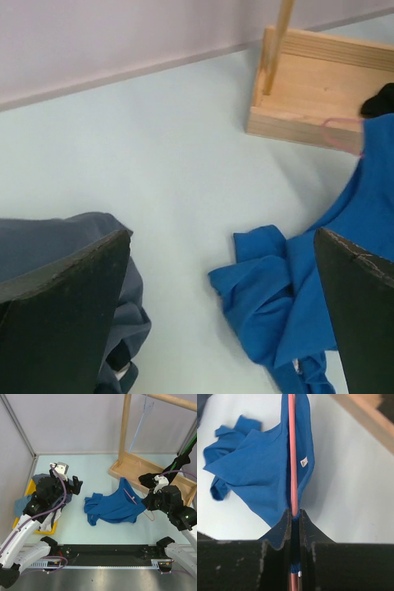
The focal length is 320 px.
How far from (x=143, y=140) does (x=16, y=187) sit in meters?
0.20

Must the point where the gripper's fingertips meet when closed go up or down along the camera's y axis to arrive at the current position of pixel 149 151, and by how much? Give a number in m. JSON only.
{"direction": "up", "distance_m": 0.093}

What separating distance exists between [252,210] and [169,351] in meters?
0.22

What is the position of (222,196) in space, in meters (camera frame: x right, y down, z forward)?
(0.039, -0.002, 0.492)

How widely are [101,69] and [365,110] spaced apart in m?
0.49

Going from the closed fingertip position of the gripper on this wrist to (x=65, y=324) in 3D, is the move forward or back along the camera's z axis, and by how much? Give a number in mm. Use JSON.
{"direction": "back", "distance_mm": 55}

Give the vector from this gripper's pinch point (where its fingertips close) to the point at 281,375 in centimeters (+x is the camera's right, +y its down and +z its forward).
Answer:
(8.6, 18.7, 20.9)

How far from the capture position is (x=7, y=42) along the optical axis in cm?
52.2

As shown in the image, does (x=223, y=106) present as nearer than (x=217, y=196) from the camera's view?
No

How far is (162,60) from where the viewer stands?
644mm

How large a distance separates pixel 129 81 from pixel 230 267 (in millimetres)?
403

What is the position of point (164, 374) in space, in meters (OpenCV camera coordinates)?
(-0.038, 0.210, 0.379)

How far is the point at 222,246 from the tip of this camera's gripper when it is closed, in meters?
0.31

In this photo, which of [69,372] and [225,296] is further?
[225,296]

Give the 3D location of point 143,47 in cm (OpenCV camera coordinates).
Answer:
(-9.8, -28.1, 61.1)

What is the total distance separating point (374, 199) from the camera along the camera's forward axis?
0.39 meters

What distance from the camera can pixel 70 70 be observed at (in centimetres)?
59.8

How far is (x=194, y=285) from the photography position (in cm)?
42.8

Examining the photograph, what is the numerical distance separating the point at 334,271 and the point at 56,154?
19.93 inches

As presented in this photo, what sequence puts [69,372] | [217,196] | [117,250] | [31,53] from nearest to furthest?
1. [69,372]
2. [117,250]
3. [217,196]
4. [31,53]

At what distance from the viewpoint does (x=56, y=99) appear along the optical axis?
58.8cm

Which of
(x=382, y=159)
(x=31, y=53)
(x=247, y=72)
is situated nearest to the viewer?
(x=382, y=159)

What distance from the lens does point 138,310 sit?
1.233 ft

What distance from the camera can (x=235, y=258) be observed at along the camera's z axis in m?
0.44

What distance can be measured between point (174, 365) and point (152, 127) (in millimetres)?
367

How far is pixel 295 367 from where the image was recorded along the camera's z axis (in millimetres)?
358

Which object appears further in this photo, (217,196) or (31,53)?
(31,53)
